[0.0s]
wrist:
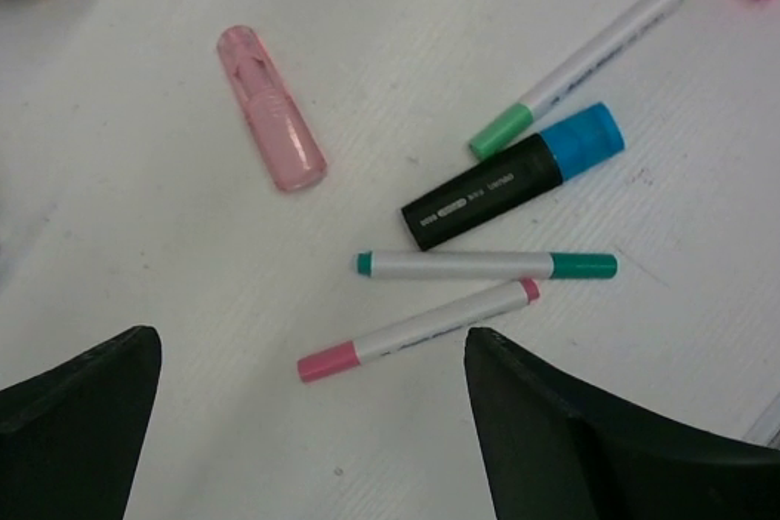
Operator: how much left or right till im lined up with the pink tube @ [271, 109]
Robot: Close to 2.3cm left.
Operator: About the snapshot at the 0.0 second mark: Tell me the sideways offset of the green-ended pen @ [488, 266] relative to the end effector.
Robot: I'd say 8.1cm right.
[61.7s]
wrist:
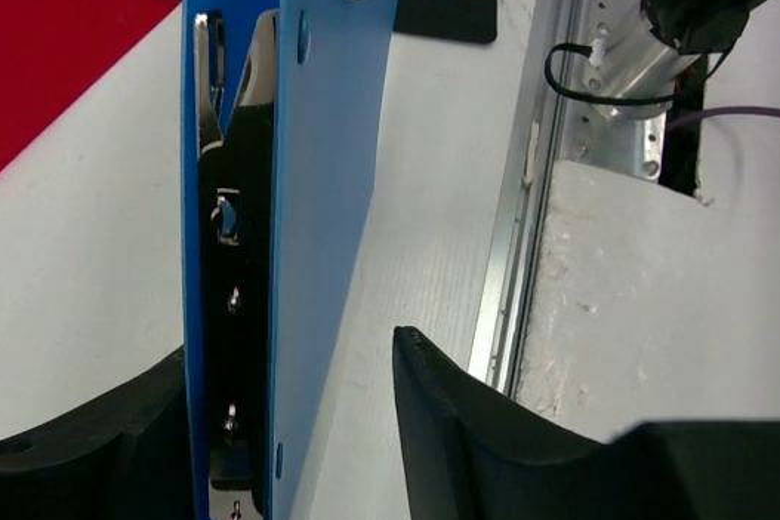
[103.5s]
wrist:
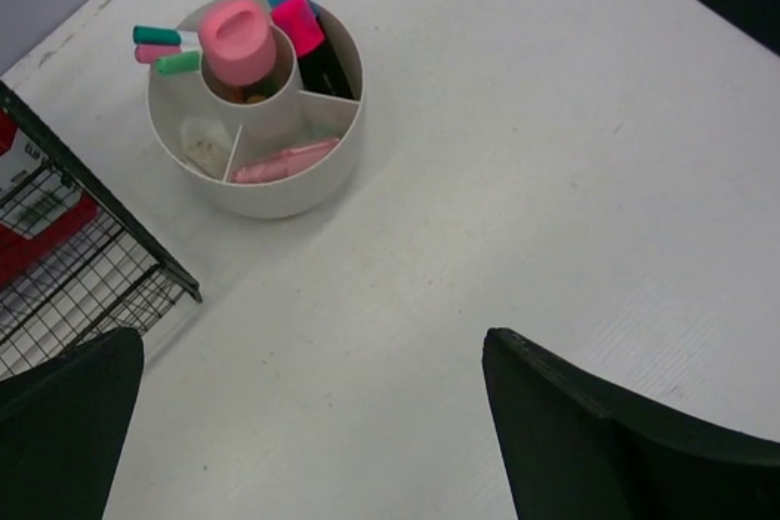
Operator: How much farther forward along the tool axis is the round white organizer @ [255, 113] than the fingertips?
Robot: Around 22.4cm to go.
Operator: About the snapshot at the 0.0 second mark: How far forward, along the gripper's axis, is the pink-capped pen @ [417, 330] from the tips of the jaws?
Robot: I'd say 7.8cm.
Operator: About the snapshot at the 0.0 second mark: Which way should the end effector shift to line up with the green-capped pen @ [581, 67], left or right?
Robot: Confirmed: right.
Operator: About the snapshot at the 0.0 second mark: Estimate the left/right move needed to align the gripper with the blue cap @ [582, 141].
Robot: Maybe 11.9cm right.
